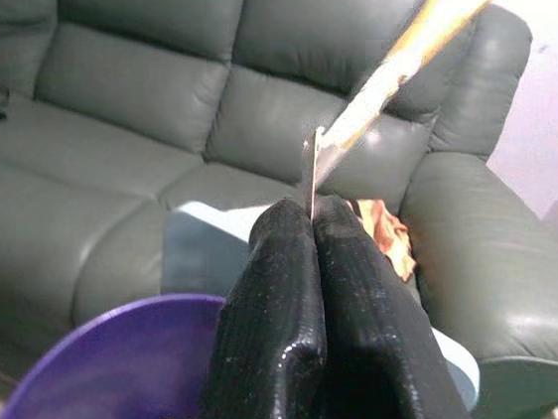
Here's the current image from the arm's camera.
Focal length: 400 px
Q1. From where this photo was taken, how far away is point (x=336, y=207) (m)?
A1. 0.093 meters

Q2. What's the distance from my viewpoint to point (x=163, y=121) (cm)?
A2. 97.4 centimeters

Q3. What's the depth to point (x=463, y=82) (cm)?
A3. 92.7 centimeters

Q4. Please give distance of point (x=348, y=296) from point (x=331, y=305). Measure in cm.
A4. 0.3 centimeters

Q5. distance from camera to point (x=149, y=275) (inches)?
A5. 25.3 inches

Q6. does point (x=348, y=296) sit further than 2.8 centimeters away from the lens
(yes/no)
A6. Yes

